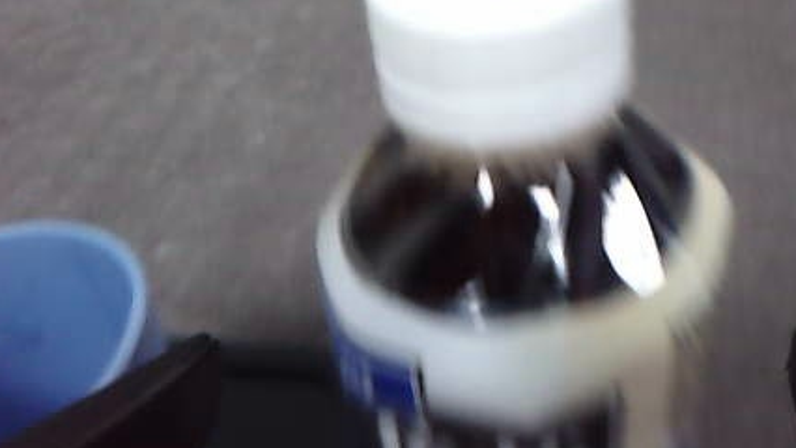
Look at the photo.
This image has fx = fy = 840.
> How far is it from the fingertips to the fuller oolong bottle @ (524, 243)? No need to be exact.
Around 3 cm.
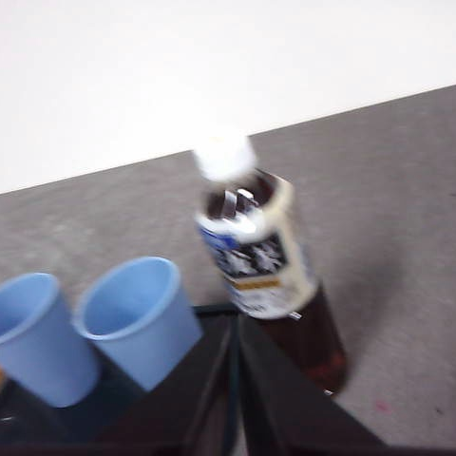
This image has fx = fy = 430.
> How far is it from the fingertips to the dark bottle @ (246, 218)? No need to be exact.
Around 11 cm.
